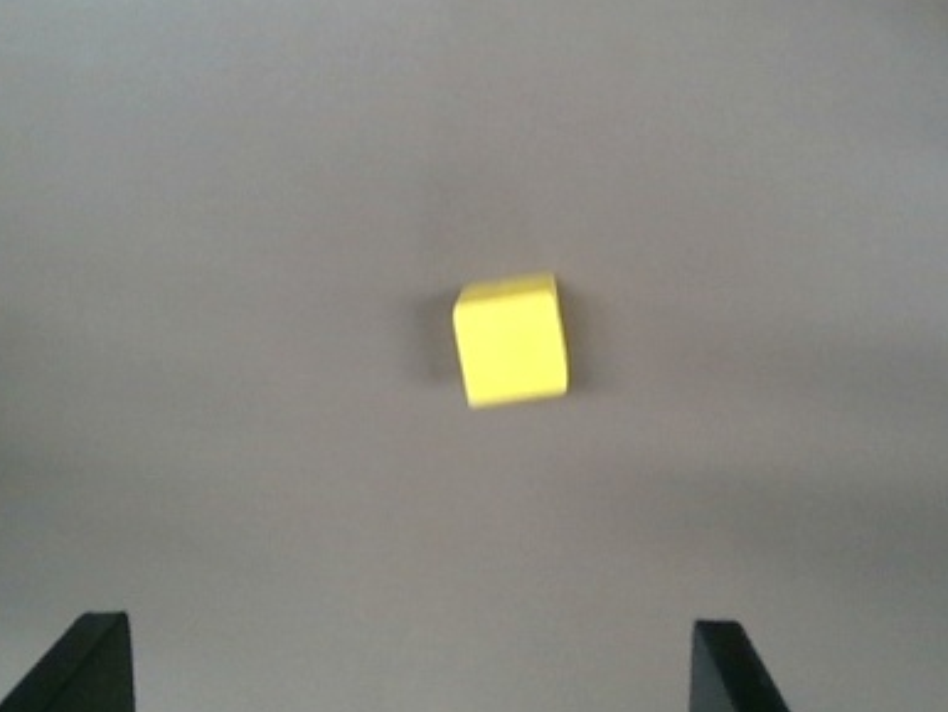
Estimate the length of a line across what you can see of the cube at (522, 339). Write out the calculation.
Actual size ≈ 5.3 cm
Opposite edges: (456, 349), (565, 333)
Size in pixels = sqrt((565 - 456)^2 + (349 - 333)^2) = 110 px
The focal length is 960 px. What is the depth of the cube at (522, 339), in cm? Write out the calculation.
Distance from the camera = focal length * actual size / size in pixels = 960 * 5.3 / 110 = 46.3 cm
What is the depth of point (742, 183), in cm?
48.0
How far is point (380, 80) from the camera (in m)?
0.484
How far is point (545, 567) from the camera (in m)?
0.535
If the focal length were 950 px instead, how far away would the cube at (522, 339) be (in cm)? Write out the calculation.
Distance from the camera = focal length * actual size / size in pixels = 950 * 5.3 / 110 = 45.8 cm
